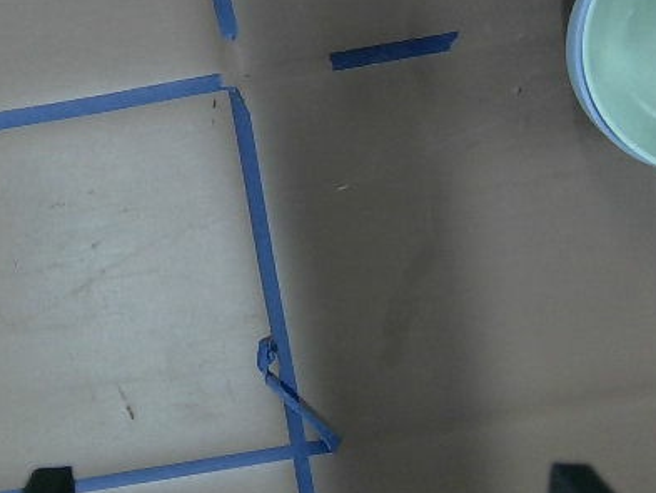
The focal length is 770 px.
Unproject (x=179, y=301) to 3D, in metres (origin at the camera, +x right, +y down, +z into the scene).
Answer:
(-0.091, 0.034, 0.471)

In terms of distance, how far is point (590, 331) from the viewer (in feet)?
1.64

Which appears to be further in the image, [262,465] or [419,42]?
[262,465]

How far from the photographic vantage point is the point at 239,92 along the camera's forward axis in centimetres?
44.0

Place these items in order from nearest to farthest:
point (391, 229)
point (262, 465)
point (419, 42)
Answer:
point (419, 42)
point (391, 229)
point (262, 465)

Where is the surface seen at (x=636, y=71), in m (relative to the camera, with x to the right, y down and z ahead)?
(0.175, -0.100, 0.449)

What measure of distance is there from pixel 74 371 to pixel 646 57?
388 millimetres

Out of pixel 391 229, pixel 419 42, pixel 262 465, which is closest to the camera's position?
pixel 419 42

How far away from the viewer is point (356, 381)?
0.50m

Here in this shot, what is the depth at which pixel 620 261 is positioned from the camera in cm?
48.9

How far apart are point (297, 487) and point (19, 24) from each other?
335 millimetres

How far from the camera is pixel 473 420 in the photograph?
1.674 feet

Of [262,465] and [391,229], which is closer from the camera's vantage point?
[391,229]

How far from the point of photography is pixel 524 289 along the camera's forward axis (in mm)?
488

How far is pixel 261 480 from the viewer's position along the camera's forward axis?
510 mm

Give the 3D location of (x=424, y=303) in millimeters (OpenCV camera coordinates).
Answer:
(59, 34, 485)

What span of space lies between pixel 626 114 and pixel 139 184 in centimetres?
28.0

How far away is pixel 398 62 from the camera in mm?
443

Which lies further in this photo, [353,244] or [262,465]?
[262,465]

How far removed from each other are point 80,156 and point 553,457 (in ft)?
1.16

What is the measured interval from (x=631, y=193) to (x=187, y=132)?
0.27 meters

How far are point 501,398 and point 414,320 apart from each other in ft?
0.25

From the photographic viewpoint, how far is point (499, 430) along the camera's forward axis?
1.685 ft
